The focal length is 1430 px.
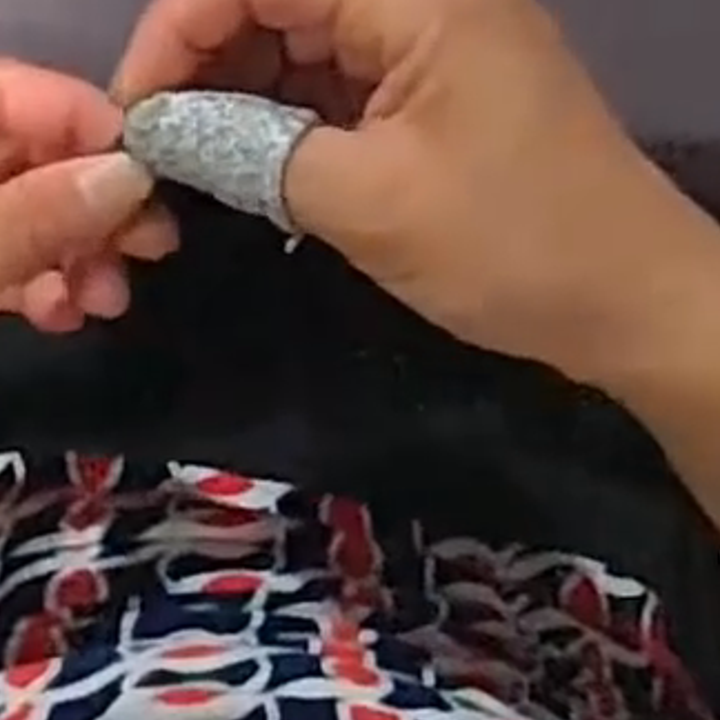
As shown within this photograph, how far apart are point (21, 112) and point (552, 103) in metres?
0.12

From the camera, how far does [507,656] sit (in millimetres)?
418

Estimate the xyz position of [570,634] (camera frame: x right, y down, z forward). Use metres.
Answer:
(0.061, 0.080, 0.440)

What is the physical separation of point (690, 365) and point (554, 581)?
168 mm

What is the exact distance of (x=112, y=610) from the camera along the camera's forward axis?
38.1 cm

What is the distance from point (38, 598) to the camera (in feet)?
1.27

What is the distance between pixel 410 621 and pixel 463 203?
157 millimetres

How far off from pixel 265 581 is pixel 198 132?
14.6 centimetres

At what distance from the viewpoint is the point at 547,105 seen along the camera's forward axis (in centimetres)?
28.0

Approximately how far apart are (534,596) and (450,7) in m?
0.22

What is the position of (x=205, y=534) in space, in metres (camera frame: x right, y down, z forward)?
(-0.044, 0.049, 0.410)

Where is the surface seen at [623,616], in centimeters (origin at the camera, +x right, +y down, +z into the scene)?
(8.0, 7.7, 46.0)

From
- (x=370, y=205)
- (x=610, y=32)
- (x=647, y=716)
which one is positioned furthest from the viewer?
(x=647, y=716)

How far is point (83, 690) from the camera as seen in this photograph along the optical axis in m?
0.33

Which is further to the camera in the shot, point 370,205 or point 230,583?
point 230,583

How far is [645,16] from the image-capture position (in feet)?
1.25

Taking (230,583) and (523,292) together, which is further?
(230,583)

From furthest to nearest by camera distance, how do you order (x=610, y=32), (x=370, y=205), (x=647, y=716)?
(x=647, y=716), (x=610, y=32), (x=370, y=205)

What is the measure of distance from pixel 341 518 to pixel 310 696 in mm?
113

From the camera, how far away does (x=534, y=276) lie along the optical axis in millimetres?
292

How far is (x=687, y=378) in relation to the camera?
0.987 ft

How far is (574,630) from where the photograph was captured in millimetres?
443
